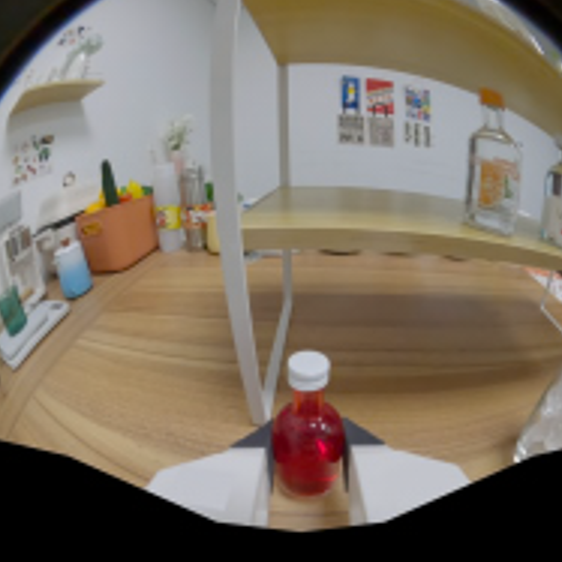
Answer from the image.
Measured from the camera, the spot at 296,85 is 1.495 m away.
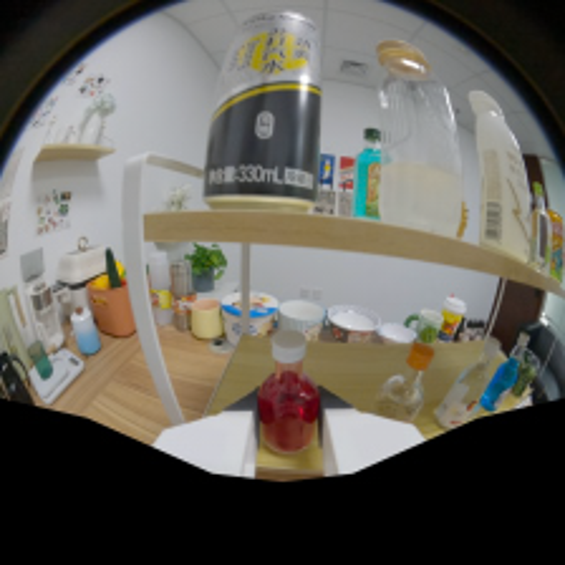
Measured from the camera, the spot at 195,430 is 0.070 m away.
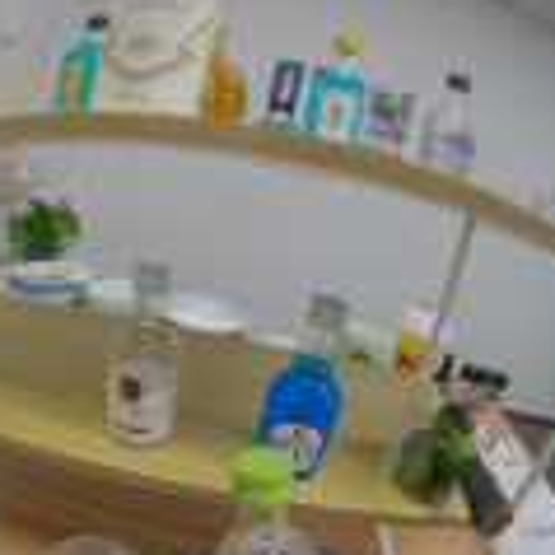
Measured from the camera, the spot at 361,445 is 0.248 m away.
